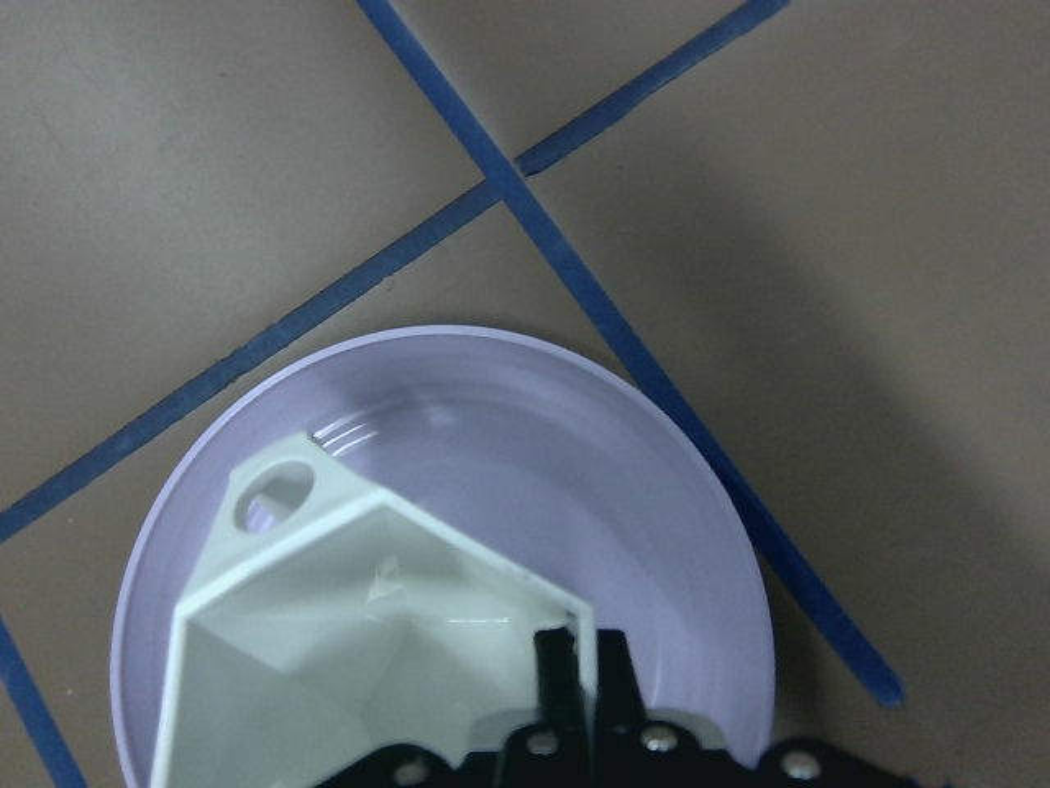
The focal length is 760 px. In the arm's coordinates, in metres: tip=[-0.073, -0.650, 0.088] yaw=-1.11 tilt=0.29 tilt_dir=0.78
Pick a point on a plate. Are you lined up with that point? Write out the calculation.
Plate: at (519, 442)
Spot straight below the gripper: (594, 620)
Offset right in the picture ≈ -0.023 m
Offset up in the picture ≈ 0.057 m
Picture right, in the arm's axes = (cos(yaw), sin(yaw)) = (cos(-1.11), sin(-1.11)) = (0.445, -0.896)
Picture up, in the arm's axes = (-sin(yaw), cos(yaw)) = (0.896, 0.445)
Move = offset right * picture right + offset up * picture up = -0.023 * (0.445, -0.896) + 0.057 * (0.896, 0.445) = (0.041, 0.046) m
Goal = tip + move = (-0.073, -0.650) + (0.041, 0.046) = (-0.032, -0.604) m
Distance to move = sqrt(0.041^2 + 0.046^2) = 0.062 m
Lined up (within 0.02 m)? 0.062 >= 0.02, so no
